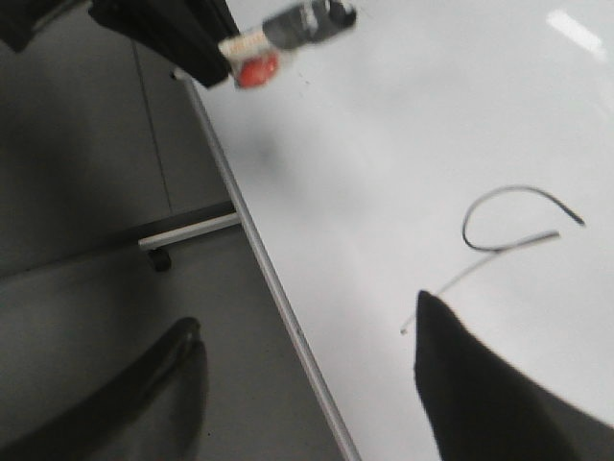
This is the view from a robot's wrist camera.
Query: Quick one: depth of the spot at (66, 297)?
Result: approx. 126.1 cm
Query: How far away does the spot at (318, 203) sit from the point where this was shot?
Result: approx. 46.6 cm
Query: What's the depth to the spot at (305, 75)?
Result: approx. 49.8 cm
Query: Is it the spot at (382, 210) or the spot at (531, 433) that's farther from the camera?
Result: the spot at (382, 210)
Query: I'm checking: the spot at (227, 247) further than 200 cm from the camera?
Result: nope
